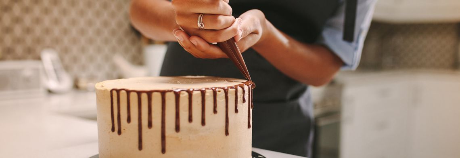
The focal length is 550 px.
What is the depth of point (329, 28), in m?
1.060
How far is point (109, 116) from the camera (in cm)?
67.9
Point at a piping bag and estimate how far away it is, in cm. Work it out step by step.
Pixel: (235, 56)
Edges: (225, 41), (255, 86)
Apparent span = sqrt((255 - 225)^2 + (86 - 41)^2) = 54 px
True span: about 7.0 cm
Distance from the camera = focal length * true span / apparent span = 550 * 7.0 / 54 = 71.3 cm
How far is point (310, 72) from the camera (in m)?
0.993
